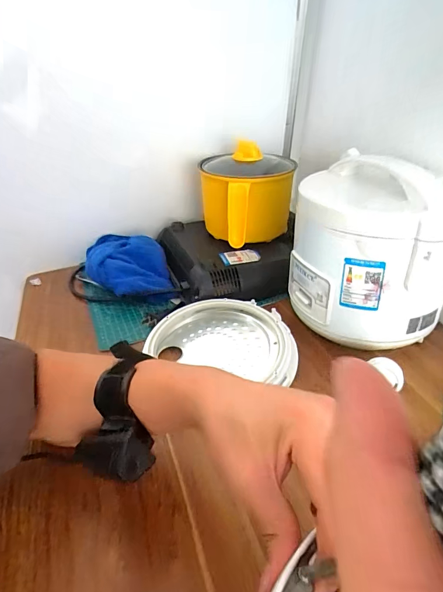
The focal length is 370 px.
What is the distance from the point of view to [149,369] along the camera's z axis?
30.8cm

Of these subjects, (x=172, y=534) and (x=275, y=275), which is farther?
(x=275, y=275)

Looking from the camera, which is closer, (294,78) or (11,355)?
(11,355)

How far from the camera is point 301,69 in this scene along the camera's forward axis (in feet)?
2.26

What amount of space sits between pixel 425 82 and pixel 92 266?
81.4 centimetres

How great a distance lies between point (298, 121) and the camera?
833 millimetres

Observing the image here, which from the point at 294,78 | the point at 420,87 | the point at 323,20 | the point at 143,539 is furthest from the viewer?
the point at 420,87

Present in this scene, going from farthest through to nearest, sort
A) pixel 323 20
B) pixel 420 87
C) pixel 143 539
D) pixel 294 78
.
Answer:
pixel 420 87
pixel 294 78
pixel 323 20
pixel 143 539

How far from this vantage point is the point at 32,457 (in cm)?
36.1

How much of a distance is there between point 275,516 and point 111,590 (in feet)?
0.59

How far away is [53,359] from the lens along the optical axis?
0.37m

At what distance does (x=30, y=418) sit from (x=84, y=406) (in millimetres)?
46

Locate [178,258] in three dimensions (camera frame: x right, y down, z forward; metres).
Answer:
(-0.075, -0.067, 0.651)

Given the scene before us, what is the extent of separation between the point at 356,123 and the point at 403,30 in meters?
0.20

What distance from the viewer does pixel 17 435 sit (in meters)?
0.30

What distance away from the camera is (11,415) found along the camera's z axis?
297 mm

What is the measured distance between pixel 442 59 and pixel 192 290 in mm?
731

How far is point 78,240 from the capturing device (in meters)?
0.66

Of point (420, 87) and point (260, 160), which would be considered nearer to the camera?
point (260, 160)

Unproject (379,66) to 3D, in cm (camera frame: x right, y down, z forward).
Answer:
(32.5, -47.3, 75.5)

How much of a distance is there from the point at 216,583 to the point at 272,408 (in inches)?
6.92

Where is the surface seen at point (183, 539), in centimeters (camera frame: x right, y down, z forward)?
(-3.2, 20.6, 31.7)

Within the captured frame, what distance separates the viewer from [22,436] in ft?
1.02
